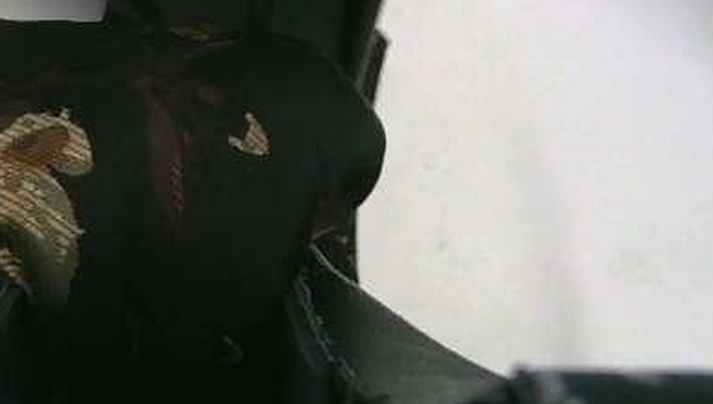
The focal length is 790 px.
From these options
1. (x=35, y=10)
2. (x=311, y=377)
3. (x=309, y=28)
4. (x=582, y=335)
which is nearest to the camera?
(x=311, y=377)

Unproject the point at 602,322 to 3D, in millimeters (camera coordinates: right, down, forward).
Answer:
(66, 32, 239)

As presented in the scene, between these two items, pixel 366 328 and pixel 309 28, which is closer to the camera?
pixel 366 328

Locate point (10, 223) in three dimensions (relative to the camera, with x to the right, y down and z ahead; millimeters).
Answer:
(-40, 3, 88)

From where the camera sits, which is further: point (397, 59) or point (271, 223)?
point (397, 59)

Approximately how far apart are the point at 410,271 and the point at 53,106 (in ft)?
0.464

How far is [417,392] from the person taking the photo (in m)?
0.069

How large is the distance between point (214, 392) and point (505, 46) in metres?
0.185

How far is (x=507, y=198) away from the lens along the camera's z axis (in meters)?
0.240

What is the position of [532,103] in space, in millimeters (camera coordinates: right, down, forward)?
(53, -31, 256)

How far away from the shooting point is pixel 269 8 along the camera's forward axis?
0.164 meters

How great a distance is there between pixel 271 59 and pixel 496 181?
5.80 inches

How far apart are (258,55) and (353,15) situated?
0.066 meters

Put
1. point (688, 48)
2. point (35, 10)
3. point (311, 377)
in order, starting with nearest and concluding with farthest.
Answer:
point (311, 377), point (35, 10), point (688, 48)

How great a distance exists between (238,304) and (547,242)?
16.0 centimetres

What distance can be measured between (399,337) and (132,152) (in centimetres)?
3.6

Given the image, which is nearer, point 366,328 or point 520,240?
point 366,328

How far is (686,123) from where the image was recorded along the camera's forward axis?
0.281 metres

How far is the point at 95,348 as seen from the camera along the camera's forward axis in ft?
0.311

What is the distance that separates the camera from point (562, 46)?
0.270 m

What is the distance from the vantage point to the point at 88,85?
91 mm

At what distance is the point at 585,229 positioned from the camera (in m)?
0.248

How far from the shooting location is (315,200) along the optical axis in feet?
0.328
